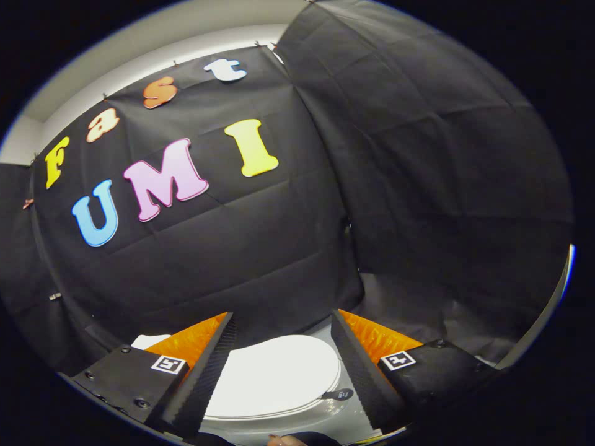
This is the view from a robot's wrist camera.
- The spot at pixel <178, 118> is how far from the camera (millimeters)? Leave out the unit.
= 719
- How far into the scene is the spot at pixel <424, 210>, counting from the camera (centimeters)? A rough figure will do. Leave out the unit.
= 58
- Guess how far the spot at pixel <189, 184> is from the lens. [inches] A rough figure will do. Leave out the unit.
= 30
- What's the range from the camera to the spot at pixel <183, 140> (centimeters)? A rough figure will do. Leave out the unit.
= 73
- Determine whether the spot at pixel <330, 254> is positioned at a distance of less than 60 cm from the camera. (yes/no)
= no
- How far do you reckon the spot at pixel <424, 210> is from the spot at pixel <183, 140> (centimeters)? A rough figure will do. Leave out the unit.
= 101
